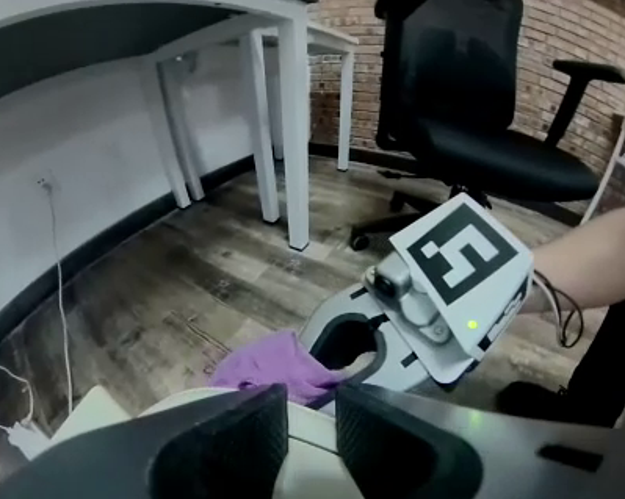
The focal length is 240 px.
**What's the straight distance from the cloth near (270, 366) over to the surface at (93, 329)?
(A) 32 inches
(B) 59 inches**
A

**What depth would a depth sensor at the camera report for the cloth near (270, 366)?
(A) 5 inches
(B) 4 inches**
A

**camera to the surface at (93, 329) distance pls
(A) 22 inches
(B) 39 inches**
A

**How far does the camera sit from the surface at (146, 301)?
(A) 37 inches
(B) 26 inches
(C) 52 inches
(D) 18 inches**
B

**Which is more close to camera, the surface at (229, 255) or the surface at (342, 155)?
(A) the surface at (342, 155)
(B) the surface at (229, 255)**
B

